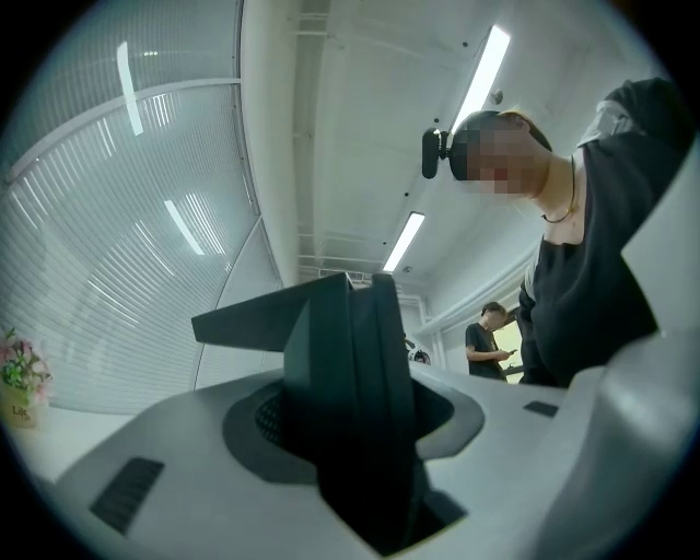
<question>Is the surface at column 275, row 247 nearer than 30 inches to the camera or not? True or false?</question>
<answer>false</answer>
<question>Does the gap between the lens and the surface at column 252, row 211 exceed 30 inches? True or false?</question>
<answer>true</answer>
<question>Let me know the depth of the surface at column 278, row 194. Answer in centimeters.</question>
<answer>~162.0 centimeters</answer>
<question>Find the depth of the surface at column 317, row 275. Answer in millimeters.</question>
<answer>~3131 millimeters</answer>
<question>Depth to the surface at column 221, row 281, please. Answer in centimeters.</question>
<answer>~90.5 centimeters</answer>
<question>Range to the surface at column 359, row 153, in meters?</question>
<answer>~1.734 meters</answer>
